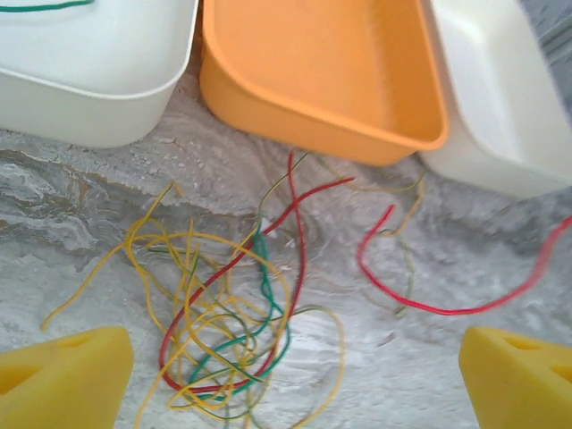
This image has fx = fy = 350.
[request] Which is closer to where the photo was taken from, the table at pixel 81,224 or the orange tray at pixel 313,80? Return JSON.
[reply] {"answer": "table"}
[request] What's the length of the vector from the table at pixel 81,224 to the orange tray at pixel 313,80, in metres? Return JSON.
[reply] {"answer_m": 0.27}
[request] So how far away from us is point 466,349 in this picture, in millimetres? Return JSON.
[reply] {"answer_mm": 92}
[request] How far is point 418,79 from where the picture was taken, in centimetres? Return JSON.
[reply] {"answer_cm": 38}
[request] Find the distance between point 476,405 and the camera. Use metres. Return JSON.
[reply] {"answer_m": 0.09}
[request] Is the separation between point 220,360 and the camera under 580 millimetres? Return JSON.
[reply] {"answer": true}
